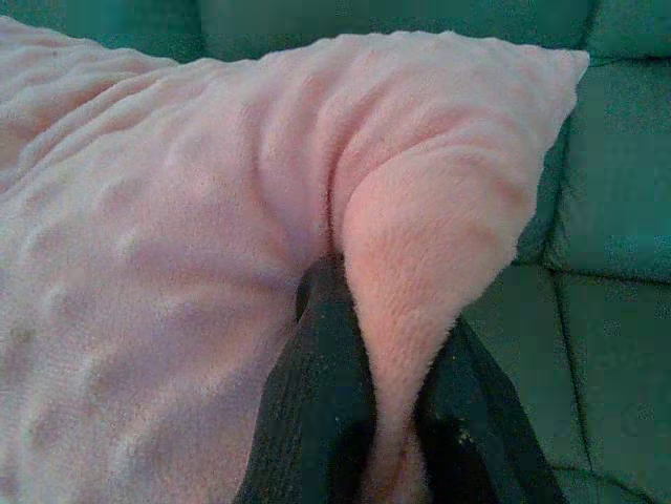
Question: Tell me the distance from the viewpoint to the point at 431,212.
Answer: 0.070 metres.

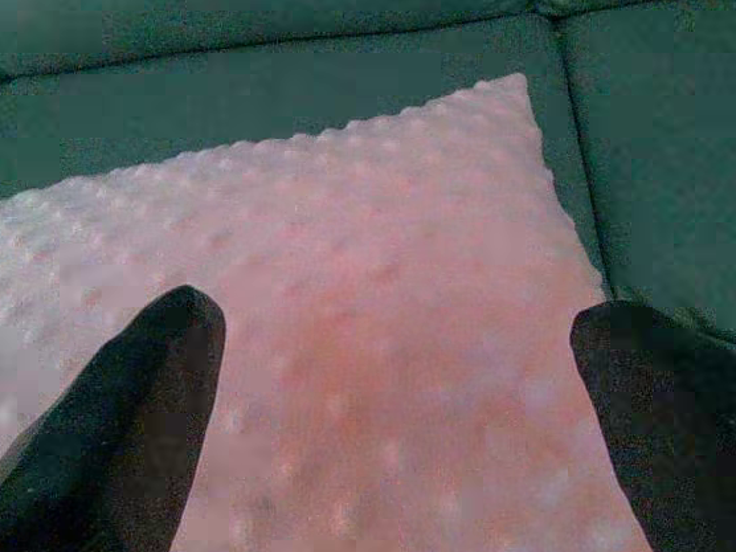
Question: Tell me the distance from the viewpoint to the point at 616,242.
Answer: 0.350 metres.

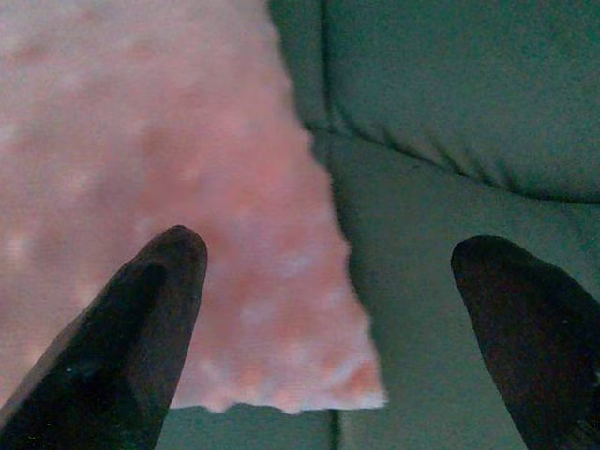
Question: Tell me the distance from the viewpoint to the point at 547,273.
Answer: 0.076 metres.

